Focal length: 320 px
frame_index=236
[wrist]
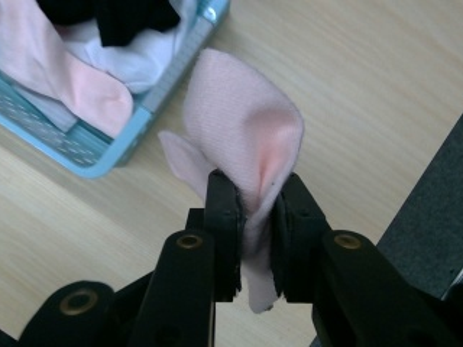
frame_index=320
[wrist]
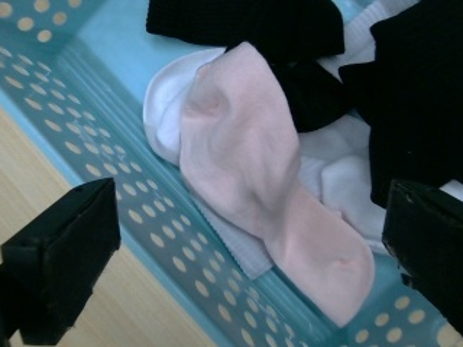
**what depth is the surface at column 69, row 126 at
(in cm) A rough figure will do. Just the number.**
16

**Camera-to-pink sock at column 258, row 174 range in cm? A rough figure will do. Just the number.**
16

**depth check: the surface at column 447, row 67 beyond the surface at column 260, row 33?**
No.

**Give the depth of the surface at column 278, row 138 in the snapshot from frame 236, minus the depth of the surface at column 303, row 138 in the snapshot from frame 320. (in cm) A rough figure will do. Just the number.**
-9

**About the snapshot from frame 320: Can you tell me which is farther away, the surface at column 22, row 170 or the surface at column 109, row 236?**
surface at column 22, row 170

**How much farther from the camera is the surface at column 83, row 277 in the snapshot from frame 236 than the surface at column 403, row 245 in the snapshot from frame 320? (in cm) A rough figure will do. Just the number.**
21

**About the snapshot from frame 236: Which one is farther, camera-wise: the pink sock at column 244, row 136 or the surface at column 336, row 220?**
surface at column 336, row 220

